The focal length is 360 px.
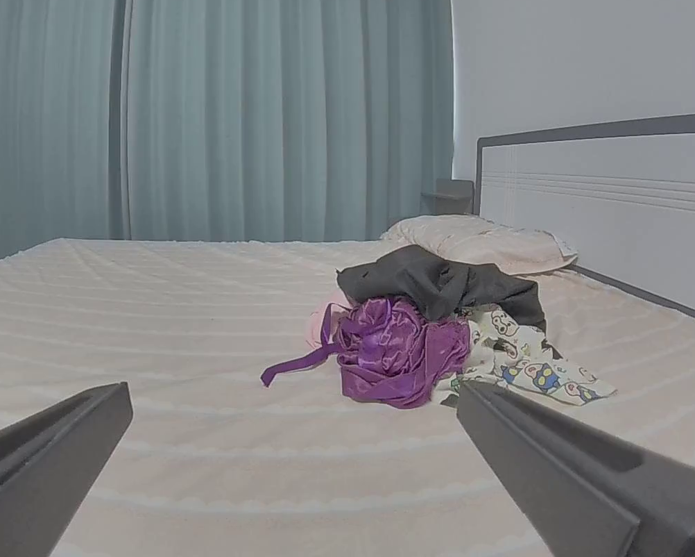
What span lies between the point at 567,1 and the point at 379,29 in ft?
3.263

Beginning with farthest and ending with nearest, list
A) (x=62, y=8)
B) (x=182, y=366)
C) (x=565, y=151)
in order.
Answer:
(x=62, y=8) → (x=565, y=151) → (x=182, y=366)

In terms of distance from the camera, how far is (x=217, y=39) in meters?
1.430

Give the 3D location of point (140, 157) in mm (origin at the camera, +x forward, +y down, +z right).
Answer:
(1522, -579, -1022)

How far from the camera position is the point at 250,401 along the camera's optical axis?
479 mm

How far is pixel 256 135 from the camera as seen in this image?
1608 millimetres

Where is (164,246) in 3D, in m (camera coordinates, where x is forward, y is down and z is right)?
(1.310, -0.112, -0.723)

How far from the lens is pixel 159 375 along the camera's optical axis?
0.507 metres

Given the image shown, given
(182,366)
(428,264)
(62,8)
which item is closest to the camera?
(182,366)

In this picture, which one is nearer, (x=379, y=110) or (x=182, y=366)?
(x=182, y=366)

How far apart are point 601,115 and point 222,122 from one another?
5.086 feet

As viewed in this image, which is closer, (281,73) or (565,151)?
(565,151)

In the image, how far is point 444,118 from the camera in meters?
1.818

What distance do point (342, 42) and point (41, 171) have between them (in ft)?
5.720

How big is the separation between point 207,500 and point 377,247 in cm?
120.4

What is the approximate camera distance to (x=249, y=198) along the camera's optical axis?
1.688 m

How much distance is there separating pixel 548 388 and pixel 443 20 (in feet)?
6.314

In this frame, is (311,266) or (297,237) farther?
(297,237)

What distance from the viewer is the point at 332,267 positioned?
111.0 centimetres

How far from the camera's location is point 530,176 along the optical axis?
1.238m

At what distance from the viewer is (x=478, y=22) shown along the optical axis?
1.403 metres

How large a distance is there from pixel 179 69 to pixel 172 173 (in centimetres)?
53.4

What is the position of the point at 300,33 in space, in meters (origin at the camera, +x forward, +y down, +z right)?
(1.502, -1.197, -0.203)
